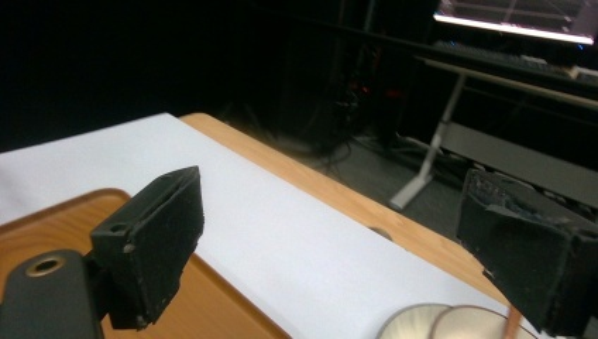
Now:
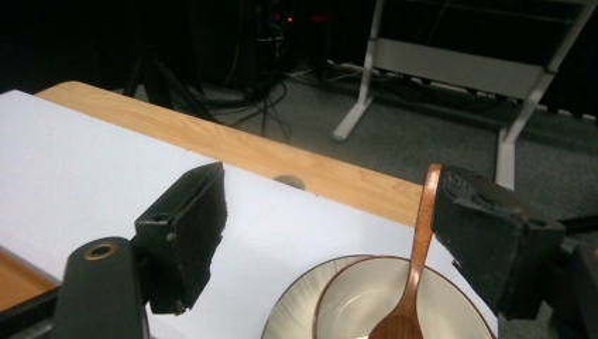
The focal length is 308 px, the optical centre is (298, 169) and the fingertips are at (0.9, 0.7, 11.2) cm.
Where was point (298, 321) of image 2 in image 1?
out of view
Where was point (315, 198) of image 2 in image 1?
[405, 253]
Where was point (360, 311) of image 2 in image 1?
out of view
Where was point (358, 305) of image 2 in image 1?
out of view
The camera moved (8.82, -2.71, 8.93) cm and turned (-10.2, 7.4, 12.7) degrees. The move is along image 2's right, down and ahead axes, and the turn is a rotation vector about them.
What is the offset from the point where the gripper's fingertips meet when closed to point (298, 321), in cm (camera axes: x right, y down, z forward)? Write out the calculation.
In image 1: out of view, so can't triangulate
Depth by eye ≈ 24.6 cm
Right of the camera = (x − centre x) × depth ÷ focal length = (298 − 298) × 24.6 ÷ 308 = 0.0 cm
Down from the camera = (y − centre y) × depth ÷ focal length = (321 − 169) × 24.6 ÷ 308 = 12.1 cm
Offset = (right, down, depth) − fingertips = (0.0, 12.1, 24.6) − (0.9, 0.7, 11.2) = (-0.9, 11.4, 13.4) cm
Between the fingers? no
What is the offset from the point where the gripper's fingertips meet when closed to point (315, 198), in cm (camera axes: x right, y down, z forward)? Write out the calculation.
In image 1: (405, 253)
Lens distortion: small
With the camera's turn undone = (405, 253) rotated by (10.2, -7.4, -12.7) degrees = (369, 175)
Shift in x = 369 − 315 = 54 px
Pixels from centre = 369 − 298 = 71 px
Depth = (focal length × move right − pixels from centre × move ahead) ÷ shift = (308 × 8.82 − 71 × 8.93) ÷ 54 = (2716.56 − 634.03) ÷ 54 = 2082.53 ÷ 54 = 38.6 cm
Right of the camera = (x − centre x) × depth ÷ focal length = (315 − 298) × 38.6 ÷ 308 = 2.1 cm
Down from the camera = (y − centre y) × depth ÷ focal length = (198 − 169) × 38.6 ÷ 308 = 3.6 cm
Offset = (right, down, depth) − fingertips = (2.1, 3.6, 38.6) − (0.9, 0.7, 11.2) = (1.2, 2.9, 27.4) cm
Between the fingers? no
